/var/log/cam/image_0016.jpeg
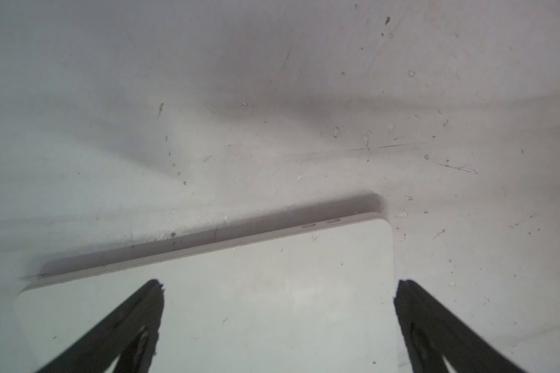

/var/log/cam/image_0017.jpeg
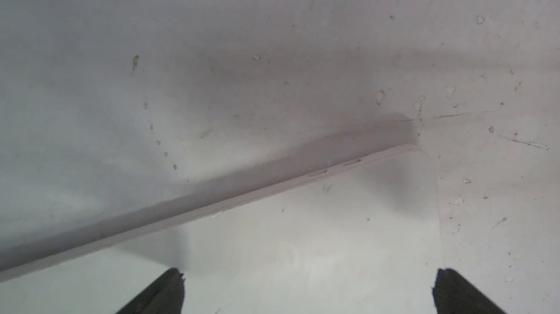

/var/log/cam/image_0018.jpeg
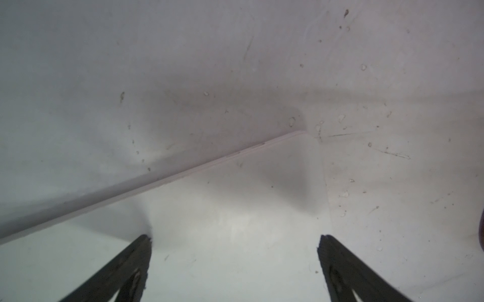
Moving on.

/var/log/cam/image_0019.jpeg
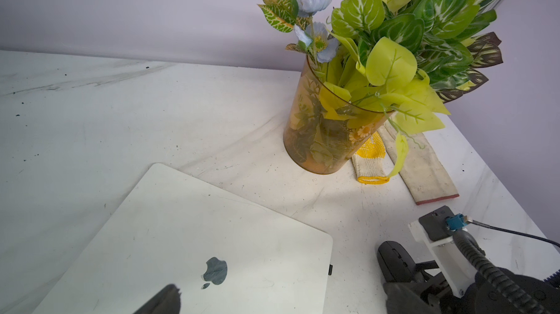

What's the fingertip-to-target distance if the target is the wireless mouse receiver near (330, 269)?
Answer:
About 248 mm straight-line.
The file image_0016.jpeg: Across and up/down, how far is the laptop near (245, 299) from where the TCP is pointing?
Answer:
You'd go 23 mm left and 43 mm down.
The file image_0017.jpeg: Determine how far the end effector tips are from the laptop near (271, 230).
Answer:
29 mm away.
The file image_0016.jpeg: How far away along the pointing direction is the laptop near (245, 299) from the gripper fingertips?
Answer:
About 28 mm, forward only.
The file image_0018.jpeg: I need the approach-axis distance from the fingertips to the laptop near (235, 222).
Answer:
Around 20 mm to go.
